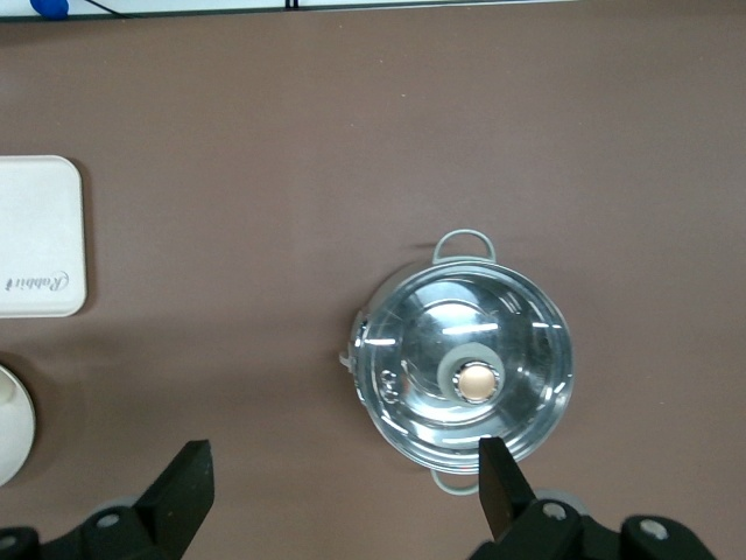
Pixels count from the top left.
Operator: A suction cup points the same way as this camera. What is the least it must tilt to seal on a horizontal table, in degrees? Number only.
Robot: 2
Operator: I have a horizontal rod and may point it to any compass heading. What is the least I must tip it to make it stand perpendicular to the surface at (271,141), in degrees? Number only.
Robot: 90
